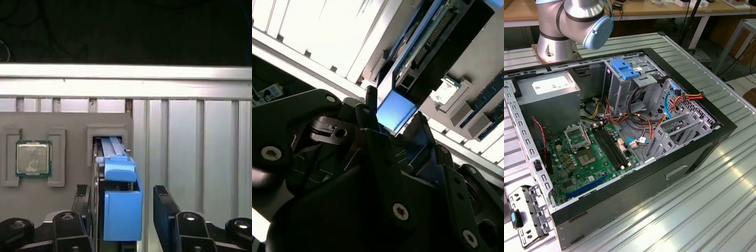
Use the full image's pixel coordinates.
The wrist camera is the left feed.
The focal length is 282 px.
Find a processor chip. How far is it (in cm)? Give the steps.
Pixel: (32, 159)
Edge pixels: (34, 141), (34, 176)
Size in the image = 176 - 141 = 35 px
Physical size: about 3.6 cm
Distance = focal length * physical size / size in the image = 282 * 3.6 / 35 = 29.0 cm
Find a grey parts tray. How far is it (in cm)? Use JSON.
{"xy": [72, 127], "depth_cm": 30.2}
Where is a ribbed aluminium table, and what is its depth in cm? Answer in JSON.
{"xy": [222, 156], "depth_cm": 31.4}
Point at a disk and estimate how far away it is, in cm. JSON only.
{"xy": [119, 169], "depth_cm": 14.8}
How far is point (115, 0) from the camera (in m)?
1.147
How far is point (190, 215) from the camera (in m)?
0.111
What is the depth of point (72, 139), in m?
0.301
